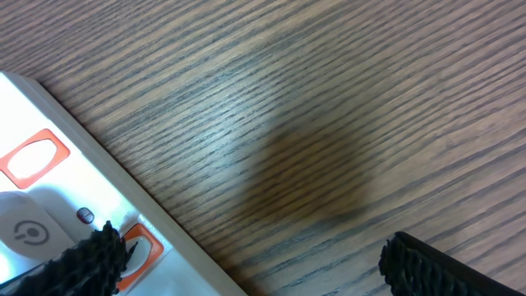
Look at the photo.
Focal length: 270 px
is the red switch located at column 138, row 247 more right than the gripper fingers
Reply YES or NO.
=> NO
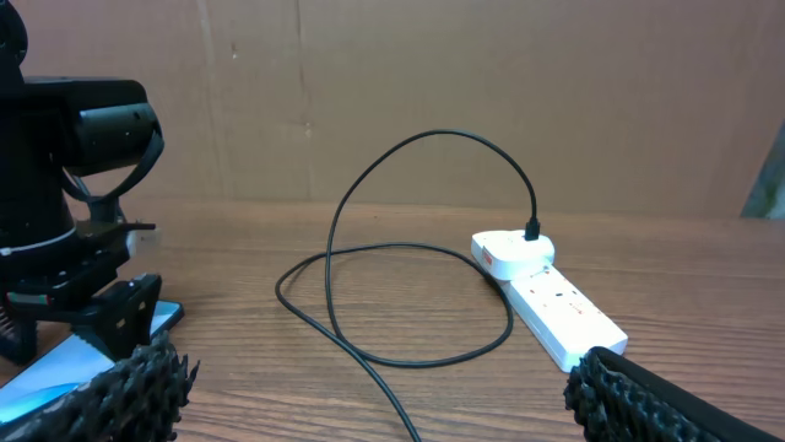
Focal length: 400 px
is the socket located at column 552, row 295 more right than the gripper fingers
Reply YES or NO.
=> YES
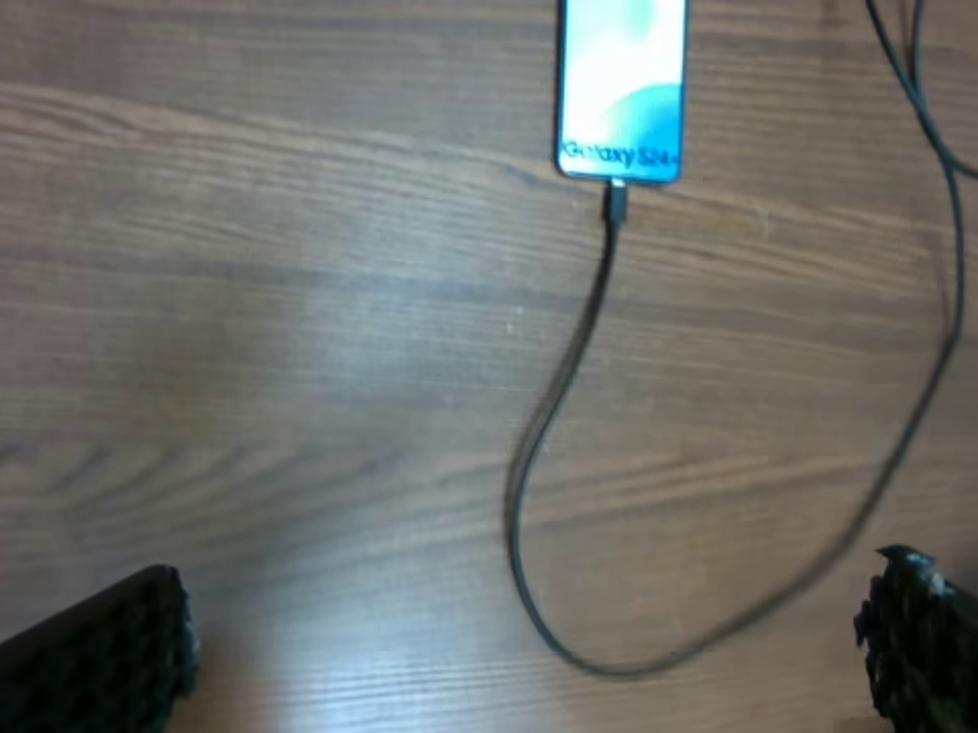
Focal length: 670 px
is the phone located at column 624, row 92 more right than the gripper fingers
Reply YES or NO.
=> YES
